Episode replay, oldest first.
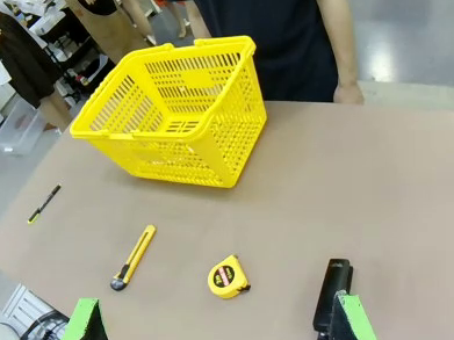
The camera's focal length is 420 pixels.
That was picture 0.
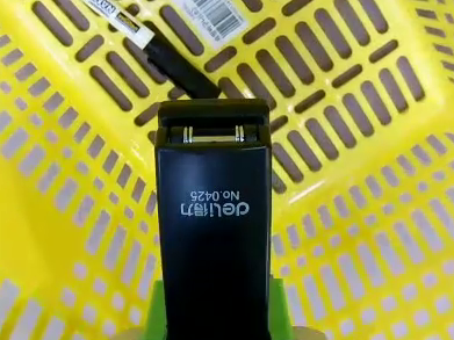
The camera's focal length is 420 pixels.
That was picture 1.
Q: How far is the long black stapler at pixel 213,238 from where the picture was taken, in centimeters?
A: 9.5
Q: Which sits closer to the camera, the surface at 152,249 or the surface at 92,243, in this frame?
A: surface at 92,243
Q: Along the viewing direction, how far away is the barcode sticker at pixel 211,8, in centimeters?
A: 22.5
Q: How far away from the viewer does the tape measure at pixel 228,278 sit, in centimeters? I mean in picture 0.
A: 65.0
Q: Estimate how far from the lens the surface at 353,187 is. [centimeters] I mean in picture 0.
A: 68.6
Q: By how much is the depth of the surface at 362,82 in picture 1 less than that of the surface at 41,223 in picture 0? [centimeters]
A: 74.9
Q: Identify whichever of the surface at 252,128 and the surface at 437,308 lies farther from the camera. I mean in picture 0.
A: surface at 252,128
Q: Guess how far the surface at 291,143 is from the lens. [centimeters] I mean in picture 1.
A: 26.6
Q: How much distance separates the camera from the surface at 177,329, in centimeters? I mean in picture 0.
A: 64.9
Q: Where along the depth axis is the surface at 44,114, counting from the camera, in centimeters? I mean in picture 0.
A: 260.7
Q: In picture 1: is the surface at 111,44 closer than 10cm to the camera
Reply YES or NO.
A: NO.
